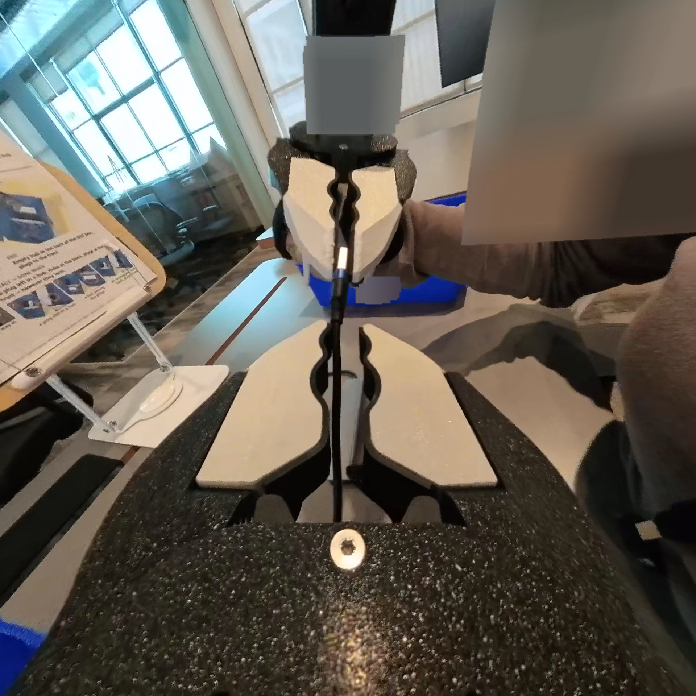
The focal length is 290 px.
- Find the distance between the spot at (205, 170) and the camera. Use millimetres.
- The spot at (205, 170) sits 3697mm from the camera.
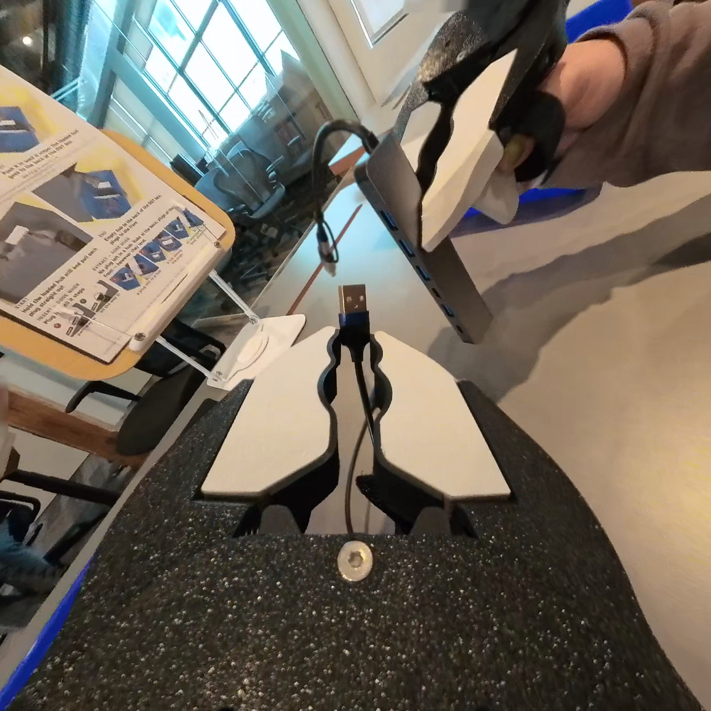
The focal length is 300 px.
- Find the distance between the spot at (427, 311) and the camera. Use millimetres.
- The spot at (427, 311) sits 356mm from the camera.
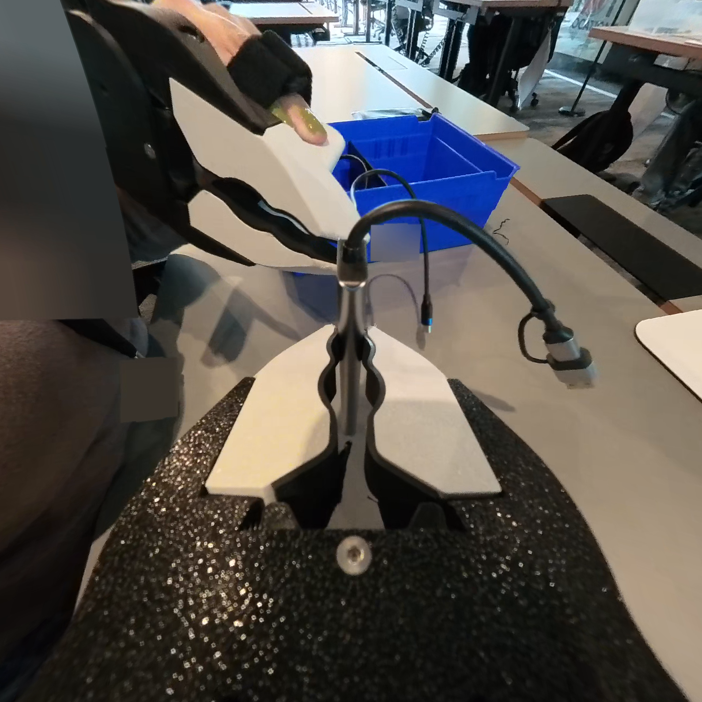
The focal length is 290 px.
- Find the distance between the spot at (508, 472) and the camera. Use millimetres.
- The spot at (508, 472) sits 67mm from the camera.
